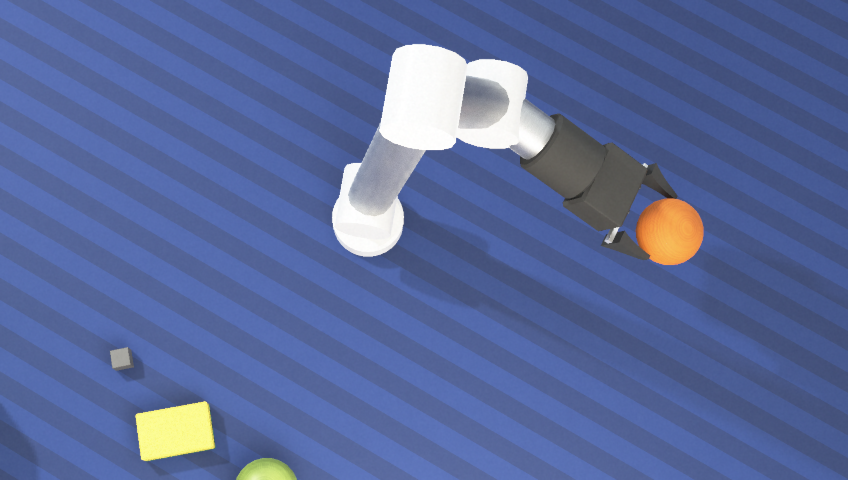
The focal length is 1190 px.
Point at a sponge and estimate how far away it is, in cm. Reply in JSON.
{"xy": [175, 431], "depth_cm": 149.3}
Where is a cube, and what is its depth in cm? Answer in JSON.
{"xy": [121, 359], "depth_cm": 151.7}
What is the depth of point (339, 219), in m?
1.468
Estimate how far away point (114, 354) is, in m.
1.518
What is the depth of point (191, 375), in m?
1.538
